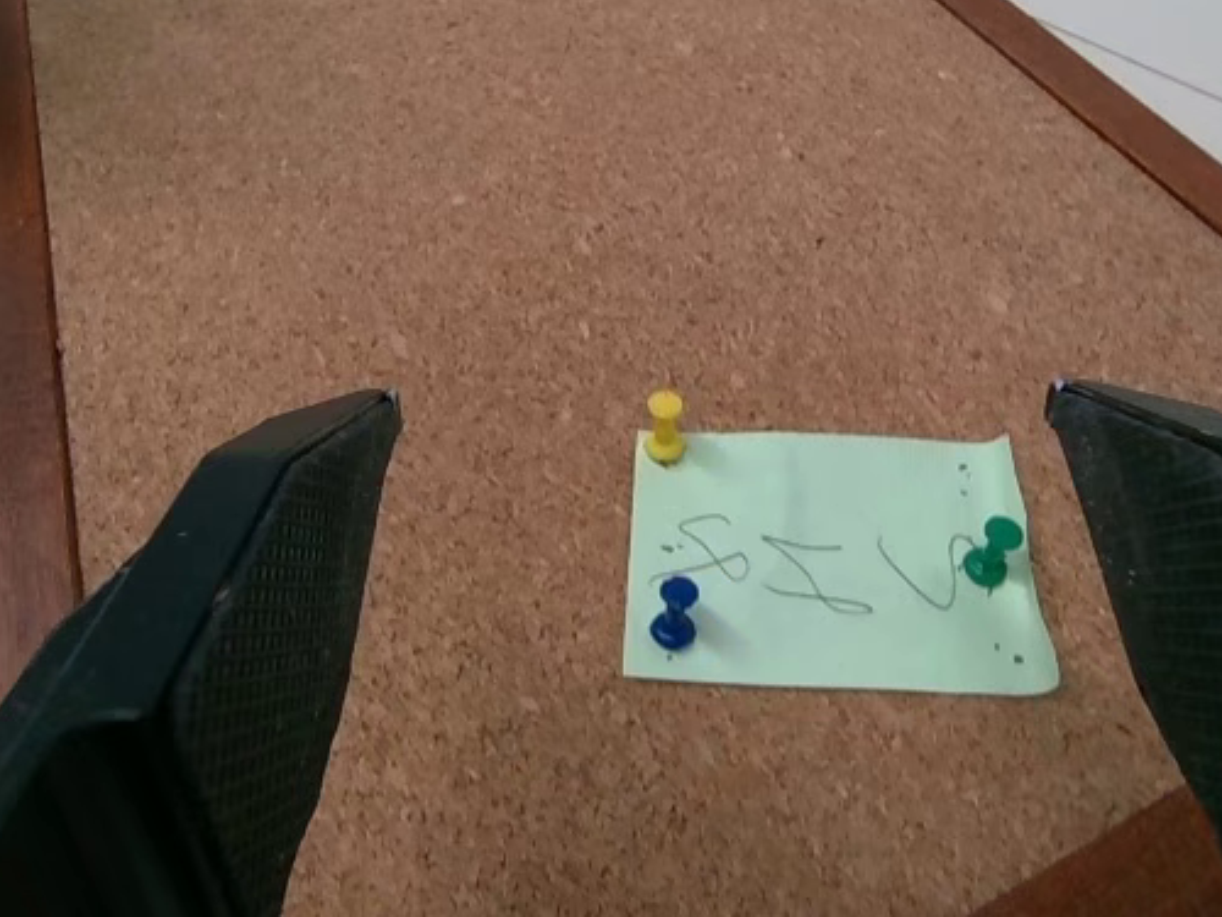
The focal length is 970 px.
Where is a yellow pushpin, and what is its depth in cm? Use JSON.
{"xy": [663, 424], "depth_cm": 18.5}
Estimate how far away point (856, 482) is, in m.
0.188
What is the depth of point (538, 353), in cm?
21.0
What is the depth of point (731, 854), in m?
0.147
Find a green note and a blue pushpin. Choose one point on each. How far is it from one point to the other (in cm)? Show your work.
Green note: pixel (837, 592), depth ≈ 17.4 cm
Blue pushpin: pixel (673, 612), depth ≈ 16.8 cm
Offset in the image plane ≈ 3.0 cm
Depth offset = 17.4 - 16.8 = 0.6 cm
Total distance = √(offset in the image plane² + depth offset²) = √(3.0² + 0.6²) = 3.1 cm
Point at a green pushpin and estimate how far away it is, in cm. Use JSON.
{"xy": [988, 551], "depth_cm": 17.2}
